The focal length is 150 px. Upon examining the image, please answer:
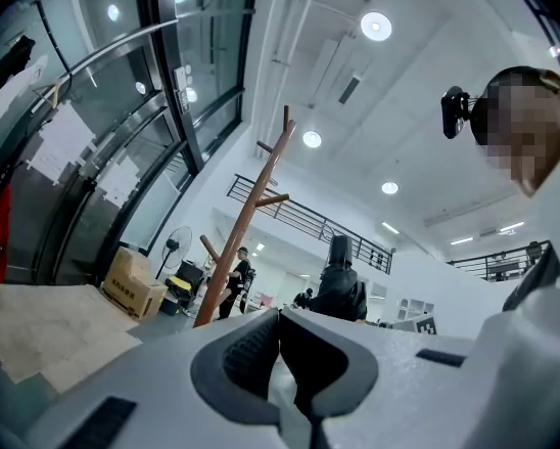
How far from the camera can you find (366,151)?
13.180ft

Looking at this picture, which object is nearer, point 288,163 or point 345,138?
point 345,138

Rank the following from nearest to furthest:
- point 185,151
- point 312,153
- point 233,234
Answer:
point 233,234 → point 185,151 → point 312,153

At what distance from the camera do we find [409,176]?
3981 millimetres

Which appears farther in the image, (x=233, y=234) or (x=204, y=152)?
(x=204, y=152)

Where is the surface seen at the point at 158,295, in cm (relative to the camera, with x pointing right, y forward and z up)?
(-153.5, 151.7, -87.6)

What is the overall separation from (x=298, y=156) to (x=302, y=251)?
10.464 feet

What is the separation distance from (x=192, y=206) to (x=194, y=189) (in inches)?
12.88

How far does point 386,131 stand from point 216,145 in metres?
4.243

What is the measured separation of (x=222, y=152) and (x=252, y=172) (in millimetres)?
1594

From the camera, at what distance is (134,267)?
140.2 centimetres

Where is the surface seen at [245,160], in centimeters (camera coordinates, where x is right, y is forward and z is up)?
(-106.4, 464.3, 204.6)

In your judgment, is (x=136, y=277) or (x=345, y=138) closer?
(x=136, y=277)

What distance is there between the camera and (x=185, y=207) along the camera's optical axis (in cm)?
262.0

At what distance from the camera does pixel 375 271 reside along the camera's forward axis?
4445 millimetres

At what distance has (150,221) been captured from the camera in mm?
2117

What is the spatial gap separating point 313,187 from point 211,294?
5.146m

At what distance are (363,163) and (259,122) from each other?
3.287 m

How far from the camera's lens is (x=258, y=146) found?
4.526m

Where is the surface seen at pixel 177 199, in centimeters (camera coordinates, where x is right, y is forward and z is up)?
(-195.7, 261.1, 49.7)

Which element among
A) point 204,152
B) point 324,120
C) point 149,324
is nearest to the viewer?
point 149,324

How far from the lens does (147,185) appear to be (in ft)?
5.544

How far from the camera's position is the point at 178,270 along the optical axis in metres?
2.468
